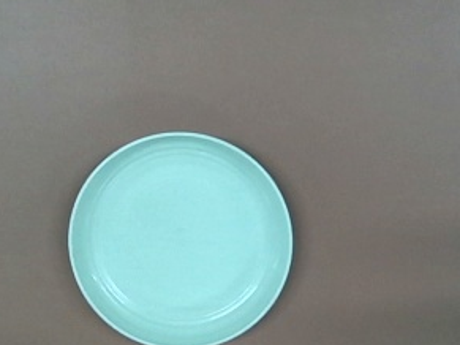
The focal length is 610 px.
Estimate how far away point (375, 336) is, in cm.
58.6
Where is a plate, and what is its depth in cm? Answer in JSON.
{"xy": [179, 227], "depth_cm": 56.1}
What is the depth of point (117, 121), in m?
0.547
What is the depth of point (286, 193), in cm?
55.9
